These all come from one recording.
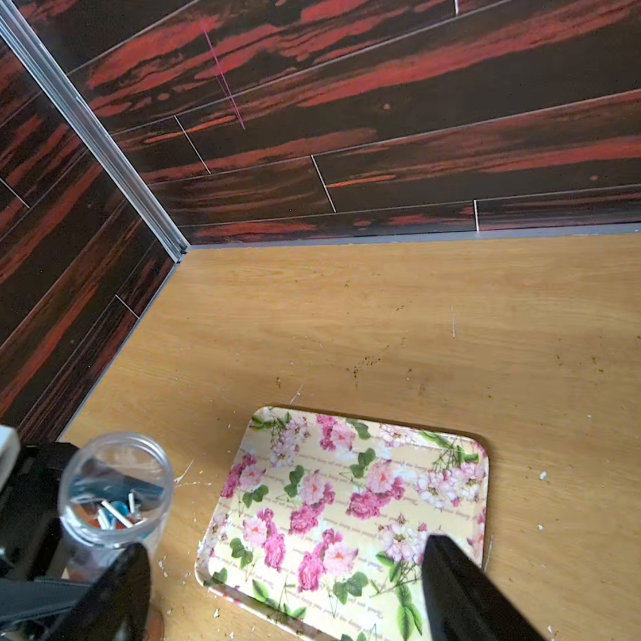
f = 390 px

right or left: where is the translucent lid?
left

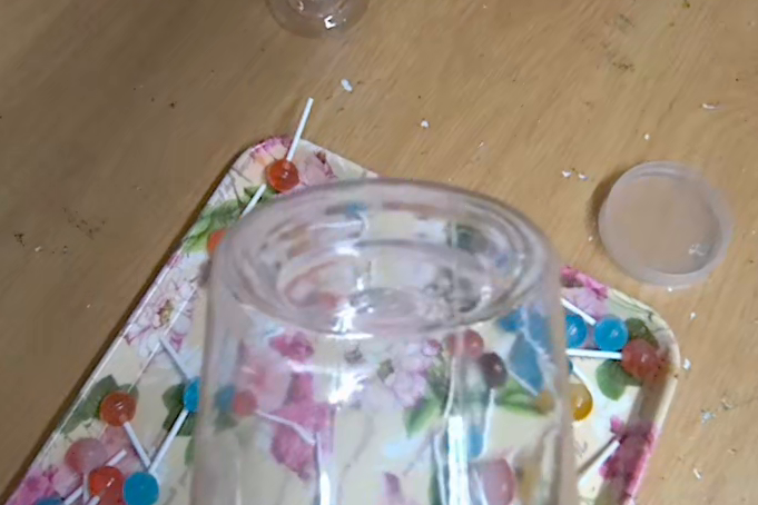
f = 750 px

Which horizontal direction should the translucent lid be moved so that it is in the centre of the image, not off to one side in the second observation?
left

